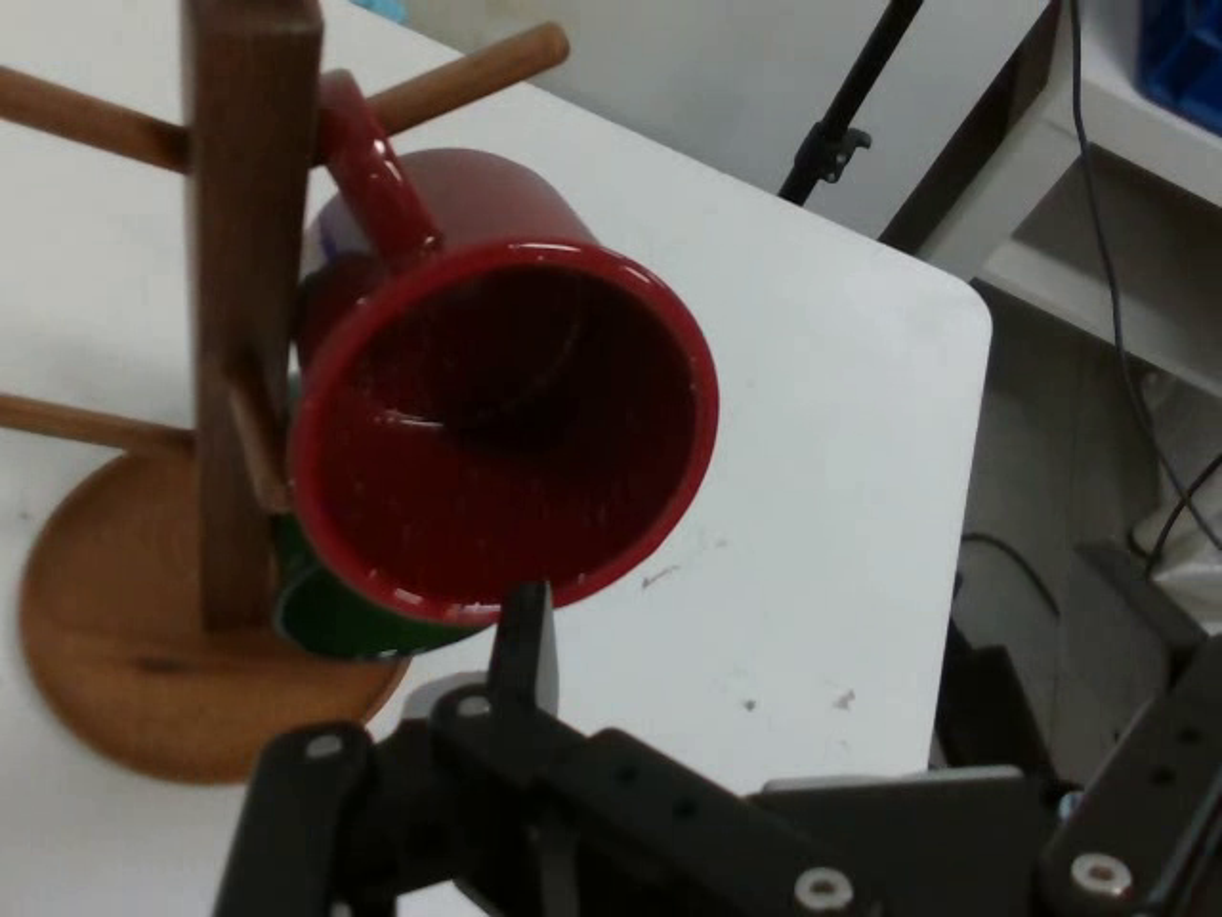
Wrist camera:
Operator: The direction from the red mug at (506, 419) to the brown wooden mug tree at (155, 654) in the image: down or up?
A. up
B. down
Robot: B.
Operator: Is the red mug at (506, 419) narrow enough to be grasped by fingers that can open only to 2.6 inches?
A. Yes
B. No
Robot: B.
Operator: Given the brown wooden mug tree at (155, 654), is the red mug at (506, 419) left or right of it in the image?
A. right
B. left
Robot: A.
